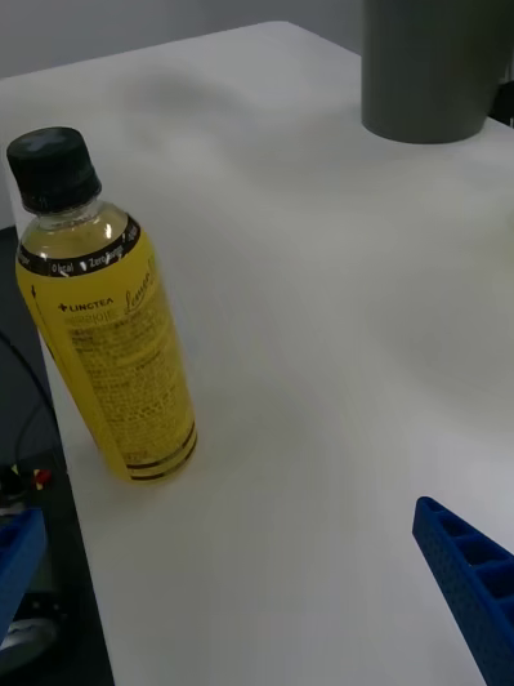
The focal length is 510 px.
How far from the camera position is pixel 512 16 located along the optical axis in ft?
1.78

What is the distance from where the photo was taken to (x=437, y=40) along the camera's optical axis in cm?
55.0

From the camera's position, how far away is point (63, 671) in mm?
759

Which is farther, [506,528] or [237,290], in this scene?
[237,290]

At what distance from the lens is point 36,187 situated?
188mm

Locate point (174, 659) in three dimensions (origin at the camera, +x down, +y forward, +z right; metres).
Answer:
(0.154, 0.235, -0.040)

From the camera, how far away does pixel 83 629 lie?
2.626 ft

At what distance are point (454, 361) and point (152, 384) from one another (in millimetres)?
232

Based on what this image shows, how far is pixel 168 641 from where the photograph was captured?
0.24 meters

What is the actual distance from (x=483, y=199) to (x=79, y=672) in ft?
2.88

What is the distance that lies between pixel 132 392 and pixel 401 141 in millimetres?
532

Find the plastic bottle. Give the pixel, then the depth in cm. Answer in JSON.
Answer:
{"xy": [108, 342], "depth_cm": 22.4}

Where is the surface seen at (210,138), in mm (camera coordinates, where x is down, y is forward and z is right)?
(-269, 680, -62)

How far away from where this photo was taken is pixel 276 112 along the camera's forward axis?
0.73m

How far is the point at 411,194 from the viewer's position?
0.55m

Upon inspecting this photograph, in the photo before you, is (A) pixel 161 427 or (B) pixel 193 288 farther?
(B) pixel 193 288

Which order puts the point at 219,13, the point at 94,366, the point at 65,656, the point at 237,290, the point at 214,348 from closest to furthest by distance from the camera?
the point at 94,366
the point at 214,348
the point at 237,290
the point at 65,656
the point at 219,13

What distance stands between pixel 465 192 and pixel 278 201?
0.642 feet
